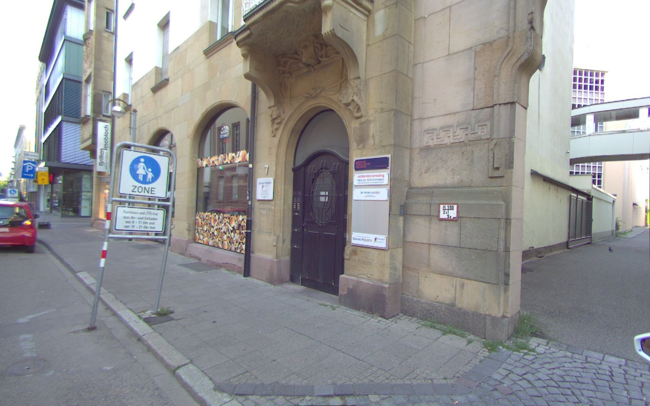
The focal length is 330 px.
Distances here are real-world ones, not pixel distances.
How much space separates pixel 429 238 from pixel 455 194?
62 centimetres

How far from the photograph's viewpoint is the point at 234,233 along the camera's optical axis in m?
7.51

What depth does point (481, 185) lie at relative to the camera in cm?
388

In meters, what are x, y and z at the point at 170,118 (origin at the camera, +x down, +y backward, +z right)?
(-2.49, -9.90, -4.67)

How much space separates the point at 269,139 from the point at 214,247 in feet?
10.7

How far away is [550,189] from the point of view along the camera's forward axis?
11.1m

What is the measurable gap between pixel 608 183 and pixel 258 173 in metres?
36.5

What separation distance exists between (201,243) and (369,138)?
5.81 meters

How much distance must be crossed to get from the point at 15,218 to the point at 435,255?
1195cm

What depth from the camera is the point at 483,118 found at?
3.91 metres

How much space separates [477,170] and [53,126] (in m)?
38.2

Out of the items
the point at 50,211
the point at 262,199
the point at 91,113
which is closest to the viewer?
the point at 262,199

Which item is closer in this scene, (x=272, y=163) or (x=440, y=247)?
(x=440, y=247)

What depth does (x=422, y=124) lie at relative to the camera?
4480 mm

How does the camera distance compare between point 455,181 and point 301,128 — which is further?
point 301,128

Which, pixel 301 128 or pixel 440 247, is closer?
pixel 440 247

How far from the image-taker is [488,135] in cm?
385

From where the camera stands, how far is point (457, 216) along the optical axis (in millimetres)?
3982

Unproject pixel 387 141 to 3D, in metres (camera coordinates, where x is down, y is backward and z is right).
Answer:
(-0.80, -4.36, 0.78)

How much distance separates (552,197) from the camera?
11.3 meters

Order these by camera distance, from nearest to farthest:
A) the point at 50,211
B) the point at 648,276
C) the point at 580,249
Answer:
the point at 648,276
the point at 580,249
the point at 50,211

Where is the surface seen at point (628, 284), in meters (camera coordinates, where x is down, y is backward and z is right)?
(1.41, -6.14, 5.54)

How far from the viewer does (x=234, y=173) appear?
8.33 metres
